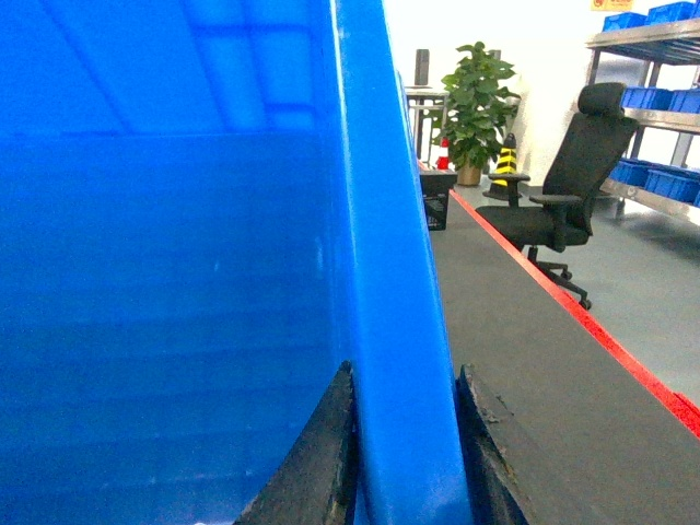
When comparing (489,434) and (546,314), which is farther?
(546,314)

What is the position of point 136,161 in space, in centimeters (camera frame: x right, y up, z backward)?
(-13.9, 7.0, -27.8)

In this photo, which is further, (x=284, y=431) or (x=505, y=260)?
(x=505, y=260)

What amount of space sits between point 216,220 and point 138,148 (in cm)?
7.7

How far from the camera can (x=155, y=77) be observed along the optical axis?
23.4cm

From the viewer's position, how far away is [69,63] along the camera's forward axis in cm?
22.6

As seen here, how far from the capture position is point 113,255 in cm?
24.8

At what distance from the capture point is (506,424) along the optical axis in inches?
2.99

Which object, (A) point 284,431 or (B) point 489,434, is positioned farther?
(A) point 284,431

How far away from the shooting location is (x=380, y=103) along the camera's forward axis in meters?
0.10

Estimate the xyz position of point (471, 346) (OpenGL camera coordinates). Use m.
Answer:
(0.166, -0.106, -0.631)

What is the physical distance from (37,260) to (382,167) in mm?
239

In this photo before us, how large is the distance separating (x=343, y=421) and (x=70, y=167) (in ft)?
0.93

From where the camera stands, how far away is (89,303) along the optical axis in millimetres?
239

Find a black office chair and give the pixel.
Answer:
(564, 201)

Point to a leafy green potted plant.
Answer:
(476,103)

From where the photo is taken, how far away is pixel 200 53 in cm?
22.1

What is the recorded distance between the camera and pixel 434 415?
0.07 metres

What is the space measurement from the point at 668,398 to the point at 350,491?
60.2cm
